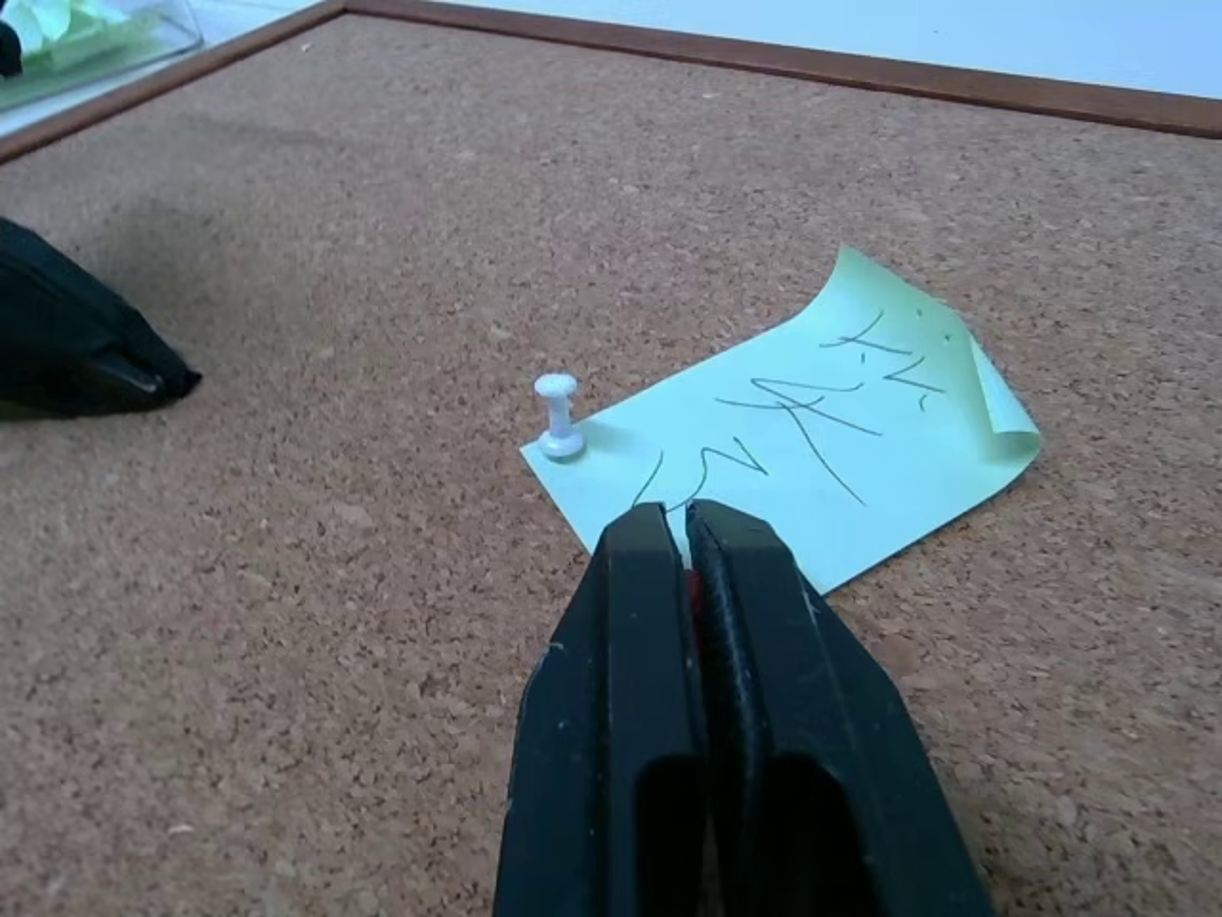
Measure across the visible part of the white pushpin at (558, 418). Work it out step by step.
Real size ≈ 1.5 cm
Edge pixels: (555, 373), (561, 460)
Apparent size = sqrt((561 - 555)^2 + (460 - 373)^2) = 87 px
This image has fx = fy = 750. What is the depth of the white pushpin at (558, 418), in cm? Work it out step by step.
Distance from the camera = focal length * real size / apparent size = 750 * 1.5 / 87 = 12.9 cm
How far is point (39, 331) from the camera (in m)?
0.14
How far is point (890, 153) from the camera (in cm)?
18.8
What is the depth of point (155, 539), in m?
0.12
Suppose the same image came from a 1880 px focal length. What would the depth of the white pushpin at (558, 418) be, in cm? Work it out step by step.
Distance from the camera = focal length * real size / apparent size = 1880 * 1.5 / 87 = 32.4 cm
